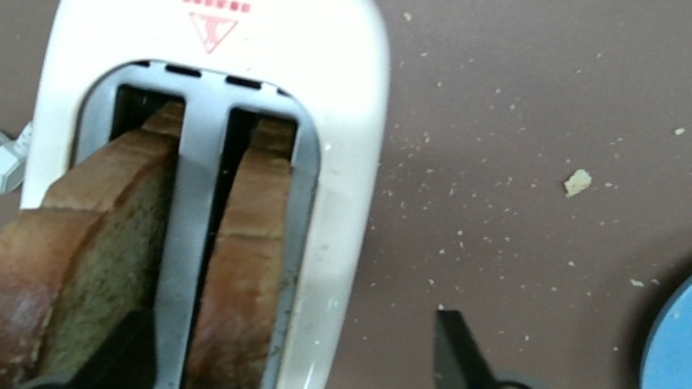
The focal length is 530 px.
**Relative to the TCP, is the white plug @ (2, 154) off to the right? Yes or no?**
No

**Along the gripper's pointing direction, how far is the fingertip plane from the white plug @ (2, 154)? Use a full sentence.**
Along where the gripper points, the separation between its tips and the white plug @ (2, 154) is 0.163 m.

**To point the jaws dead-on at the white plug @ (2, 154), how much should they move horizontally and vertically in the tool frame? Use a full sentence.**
The alignment correction needed for the white plug @ (2, 154) in the gripper's own frame is 0.191 m left and 0.030 m up.

